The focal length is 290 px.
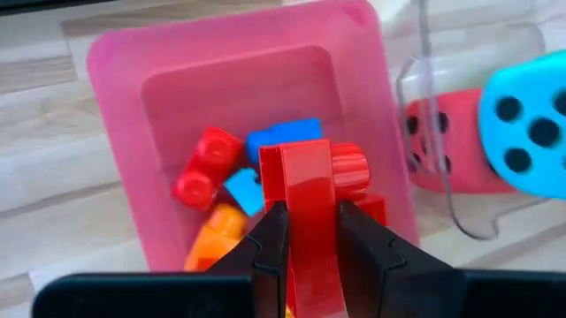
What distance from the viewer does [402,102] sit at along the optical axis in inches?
11.09

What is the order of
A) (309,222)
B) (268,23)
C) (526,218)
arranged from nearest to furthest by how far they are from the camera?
(309,222), (268,23), (526,218)

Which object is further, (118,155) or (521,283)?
(118,155)

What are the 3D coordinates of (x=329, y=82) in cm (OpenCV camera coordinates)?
(4.0, -7.3, 26.3)

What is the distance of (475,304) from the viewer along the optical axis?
3.6 centimetres

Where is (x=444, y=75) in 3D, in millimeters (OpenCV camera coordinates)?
(163, -88, 291)

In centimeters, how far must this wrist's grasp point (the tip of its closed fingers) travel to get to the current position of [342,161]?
2.2

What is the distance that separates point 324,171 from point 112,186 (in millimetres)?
200

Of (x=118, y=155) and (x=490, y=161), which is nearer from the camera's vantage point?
(x=490, y=161)

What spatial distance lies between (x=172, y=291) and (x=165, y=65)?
0.233 meters

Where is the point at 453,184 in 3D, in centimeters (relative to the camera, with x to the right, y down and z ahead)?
(12.9, 1.7, 21.8)

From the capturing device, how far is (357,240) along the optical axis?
7.2 centimetres

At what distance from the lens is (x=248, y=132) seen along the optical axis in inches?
9.81

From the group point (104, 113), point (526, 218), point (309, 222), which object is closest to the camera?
point (309, 222)

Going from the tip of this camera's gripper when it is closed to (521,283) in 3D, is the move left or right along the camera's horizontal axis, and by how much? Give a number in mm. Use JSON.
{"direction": "right", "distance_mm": 19}

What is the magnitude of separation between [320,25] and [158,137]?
164 millimetres

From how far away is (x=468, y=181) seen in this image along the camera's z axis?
0.210 m

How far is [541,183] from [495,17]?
0.225 metres

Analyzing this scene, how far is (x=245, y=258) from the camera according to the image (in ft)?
0.208

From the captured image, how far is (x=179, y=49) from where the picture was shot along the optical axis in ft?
0.762

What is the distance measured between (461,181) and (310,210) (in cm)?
17.0

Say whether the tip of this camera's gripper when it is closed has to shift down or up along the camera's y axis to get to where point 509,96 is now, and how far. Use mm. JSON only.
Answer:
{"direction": "up", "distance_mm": 58}

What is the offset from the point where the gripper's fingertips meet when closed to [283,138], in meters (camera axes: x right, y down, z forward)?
(-0.012, -0.037, 0.113)

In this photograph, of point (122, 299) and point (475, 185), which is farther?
point (475, 185)

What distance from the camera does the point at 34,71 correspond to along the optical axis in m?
0.211

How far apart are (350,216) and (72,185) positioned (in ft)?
0.753

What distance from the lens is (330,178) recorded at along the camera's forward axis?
3.86 inches
